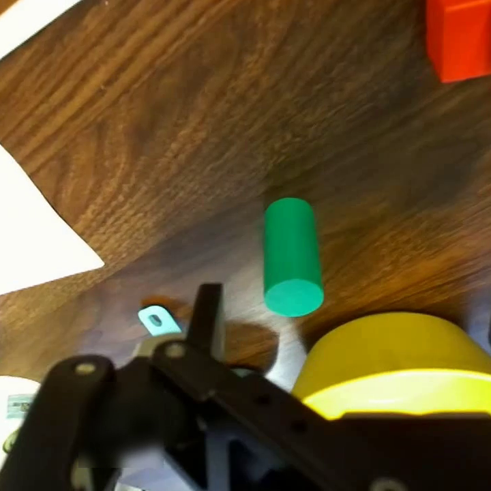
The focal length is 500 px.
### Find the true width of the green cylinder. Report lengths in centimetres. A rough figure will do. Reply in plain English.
Something like 3cm.

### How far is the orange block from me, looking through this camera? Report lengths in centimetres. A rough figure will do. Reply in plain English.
That's 18cm.

